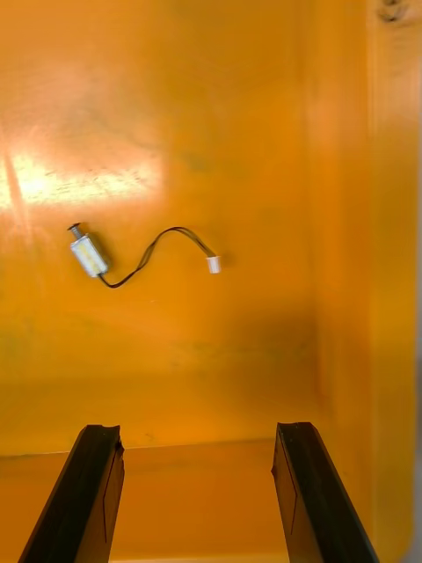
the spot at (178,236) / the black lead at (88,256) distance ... 4.7 centimeters
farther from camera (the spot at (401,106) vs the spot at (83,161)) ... The spot at (83,161)
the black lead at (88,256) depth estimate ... 17.7 centimeters
